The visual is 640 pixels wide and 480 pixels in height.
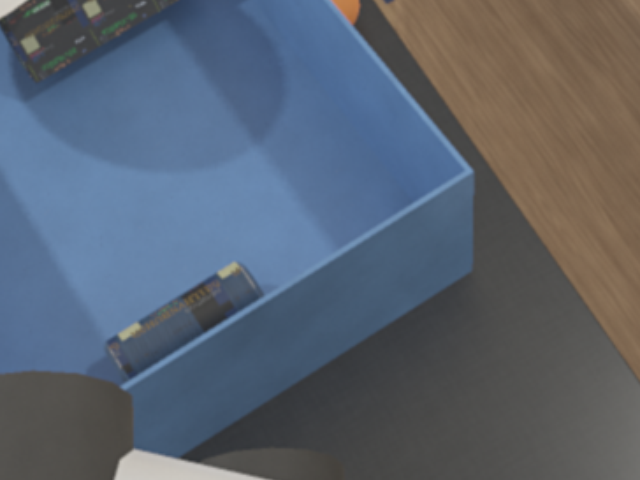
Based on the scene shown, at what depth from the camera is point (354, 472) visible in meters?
1.039

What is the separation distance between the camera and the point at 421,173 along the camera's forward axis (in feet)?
3.495

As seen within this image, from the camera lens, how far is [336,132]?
1.176 meters

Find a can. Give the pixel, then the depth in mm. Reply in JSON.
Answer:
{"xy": [181, 320], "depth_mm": 1051}

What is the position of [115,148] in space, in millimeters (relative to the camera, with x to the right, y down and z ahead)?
(-187, -84, 1193)

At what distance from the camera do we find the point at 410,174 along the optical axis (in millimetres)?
1097

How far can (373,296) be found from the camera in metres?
1.029

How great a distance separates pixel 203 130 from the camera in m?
1.191

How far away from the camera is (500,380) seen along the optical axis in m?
1.061

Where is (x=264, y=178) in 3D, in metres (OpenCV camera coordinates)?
(-0.049, -0.055, 1.163)

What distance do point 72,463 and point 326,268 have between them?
12.36 inches

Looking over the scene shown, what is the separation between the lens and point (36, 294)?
1134 millimetres

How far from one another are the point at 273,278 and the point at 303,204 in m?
0.074
